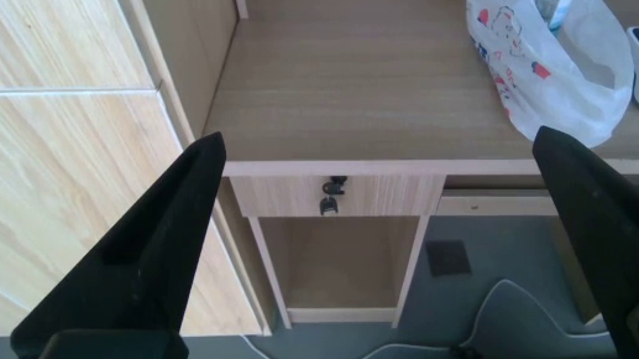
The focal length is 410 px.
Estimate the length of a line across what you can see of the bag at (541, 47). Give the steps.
Real span: about 18.7 cm
Opposite edges: (489, 72), (614, 14)
Apparent span = sqrt((614 - 489)^2 + (72 - 14)^2) = 138 px
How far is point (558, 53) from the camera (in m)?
0.447
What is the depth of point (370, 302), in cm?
94.1
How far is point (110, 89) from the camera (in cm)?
40.7
